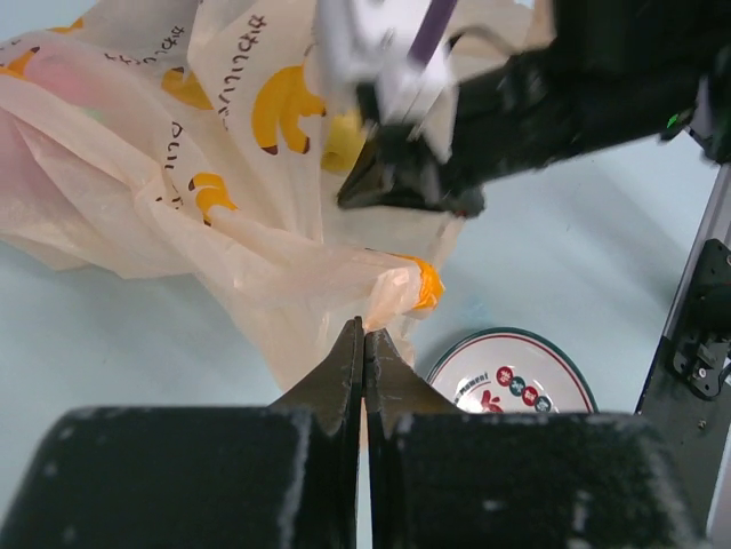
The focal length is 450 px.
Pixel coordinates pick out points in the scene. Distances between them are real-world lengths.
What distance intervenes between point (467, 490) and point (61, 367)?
0.350 meters

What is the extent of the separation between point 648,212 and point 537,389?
28.7cm

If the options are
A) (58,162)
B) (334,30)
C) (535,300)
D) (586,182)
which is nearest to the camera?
(334,30)

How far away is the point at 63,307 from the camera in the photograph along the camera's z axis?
31.1 cm

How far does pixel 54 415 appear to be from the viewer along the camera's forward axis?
0.293m

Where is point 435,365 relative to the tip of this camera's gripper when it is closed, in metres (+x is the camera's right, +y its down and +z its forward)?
(0.060, 0.060, 0.227)

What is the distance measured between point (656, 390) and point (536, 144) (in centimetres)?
39.6

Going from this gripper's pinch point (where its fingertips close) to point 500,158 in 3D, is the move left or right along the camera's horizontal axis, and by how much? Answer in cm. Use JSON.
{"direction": "right", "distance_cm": 6.8}

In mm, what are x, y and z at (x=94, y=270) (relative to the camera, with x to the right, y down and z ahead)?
(-199, -2, 323)

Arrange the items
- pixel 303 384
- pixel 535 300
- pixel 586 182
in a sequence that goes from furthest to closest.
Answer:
pixel 586 182
pixel 535 300
pixel 303 384

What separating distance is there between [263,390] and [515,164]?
0.796ft

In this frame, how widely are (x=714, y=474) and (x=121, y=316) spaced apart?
0.598 m

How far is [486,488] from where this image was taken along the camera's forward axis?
0.101 ft

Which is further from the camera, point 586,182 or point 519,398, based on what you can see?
point 586,182

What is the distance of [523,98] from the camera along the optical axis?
0.671 ft

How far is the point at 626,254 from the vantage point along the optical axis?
0.510 metres

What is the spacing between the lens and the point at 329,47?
0.153m

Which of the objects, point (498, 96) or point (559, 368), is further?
point (559, 368)

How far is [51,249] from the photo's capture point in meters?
0.306

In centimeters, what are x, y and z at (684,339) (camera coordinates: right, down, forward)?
(35.8, 7.4, 49.4)

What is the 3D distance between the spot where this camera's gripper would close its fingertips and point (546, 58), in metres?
0.149

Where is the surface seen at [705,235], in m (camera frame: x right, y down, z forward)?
(0.433, -0.049, 0.563)

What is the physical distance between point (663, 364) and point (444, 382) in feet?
0.920

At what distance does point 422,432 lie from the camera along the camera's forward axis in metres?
0.033

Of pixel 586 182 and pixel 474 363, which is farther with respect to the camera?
pixel 586 182

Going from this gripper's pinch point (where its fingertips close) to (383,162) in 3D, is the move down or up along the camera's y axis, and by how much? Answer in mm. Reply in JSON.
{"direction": "up", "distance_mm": 69}

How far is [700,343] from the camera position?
1.638 ft
